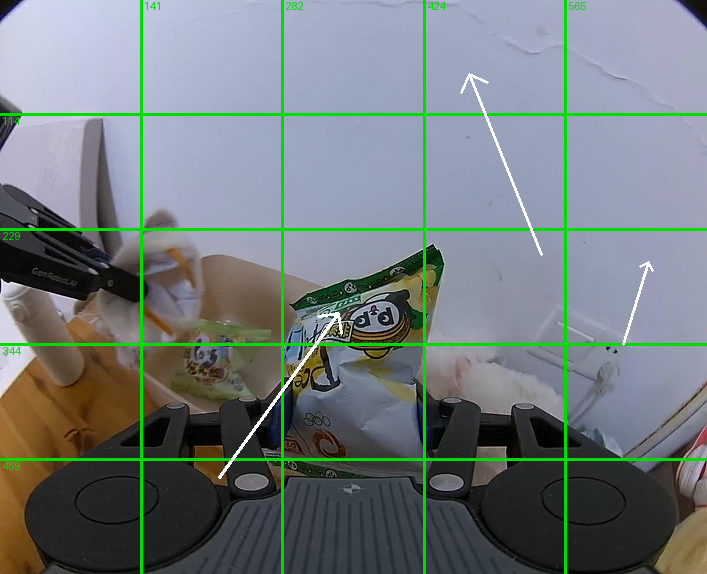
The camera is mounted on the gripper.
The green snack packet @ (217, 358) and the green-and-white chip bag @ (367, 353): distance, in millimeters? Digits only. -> 290
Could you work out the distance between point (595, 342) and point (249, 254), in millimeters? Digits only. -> 501
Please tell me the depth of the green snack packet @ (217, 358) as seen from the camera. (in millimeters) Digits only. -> 345
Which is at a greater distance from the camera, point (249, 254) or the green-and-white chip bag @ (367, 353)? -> point (249, 254)
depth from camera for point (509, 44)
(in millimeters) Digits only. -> 225
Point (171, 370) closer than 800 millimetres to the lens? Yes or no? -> yes
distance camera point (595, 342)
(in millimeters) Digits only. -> 370
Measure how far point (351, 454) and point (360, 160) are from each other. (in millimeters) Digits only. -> 306
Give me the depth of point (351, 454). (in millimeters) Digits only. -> 108
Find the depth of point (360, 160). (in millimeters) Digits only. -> 330
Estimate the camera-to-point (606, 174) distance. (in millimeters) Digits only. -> 261
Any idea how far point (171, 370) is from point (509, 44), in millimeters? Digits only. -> 526
